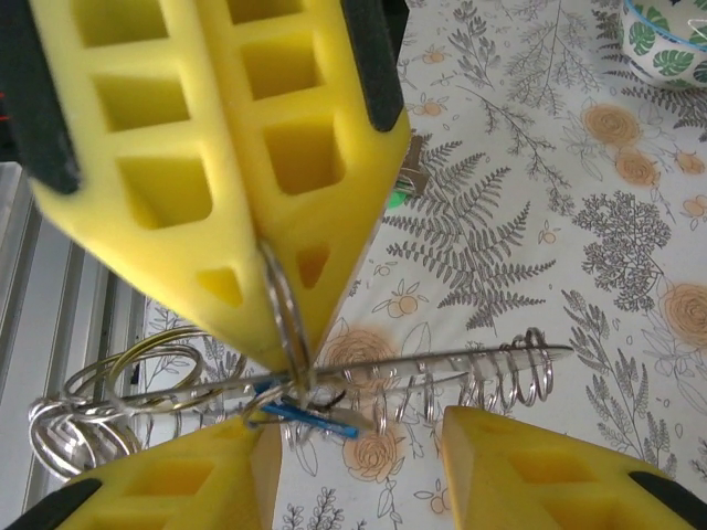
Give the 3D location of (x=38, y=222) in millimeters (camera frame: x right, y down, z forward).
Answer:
(-196, -26, 263)

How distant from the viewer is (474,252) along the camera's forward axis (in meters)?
0.26

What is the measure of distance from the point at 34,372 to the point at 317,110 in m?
0.24

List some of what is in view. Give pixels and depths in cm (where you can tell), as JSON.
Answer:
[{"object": "counter", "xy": [552, 166], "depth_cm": 29.0}, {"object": "blue key", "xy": [307, 417]}, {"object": "thin metal keyring", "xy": [278, 296]}]

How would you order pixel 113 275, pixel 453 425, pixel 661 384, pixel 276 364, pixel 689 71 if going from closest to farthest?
pixel 276 364, pixel 453 425, pixel 661 384, pixel 113 275, pixel 689 71

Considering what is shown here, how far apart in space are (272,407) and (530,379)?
179 mm

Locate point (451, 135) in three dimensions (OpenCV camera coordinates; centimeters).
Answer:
(6.6, -9.1, 30.1)

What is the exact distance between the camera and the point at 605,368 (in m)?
0.23

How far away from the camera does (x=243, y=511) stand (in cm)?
6.6

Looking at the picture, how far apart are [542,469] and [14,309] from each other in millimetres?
275

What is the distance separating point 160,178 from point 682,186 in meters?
0.33

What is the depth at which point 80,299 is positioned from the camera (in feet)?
0.79

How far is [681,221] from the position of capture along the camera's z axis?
0.889 feet

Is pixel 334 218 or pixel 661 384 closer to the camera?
pixel 334 218

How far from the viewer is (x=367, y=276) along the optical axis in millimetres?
249

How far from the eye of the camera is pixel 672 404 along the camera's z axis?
0.716 ft

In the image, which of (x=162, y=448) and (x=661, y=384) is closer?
(x=162, y=448)

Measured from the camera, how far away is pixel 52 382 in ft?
0.72
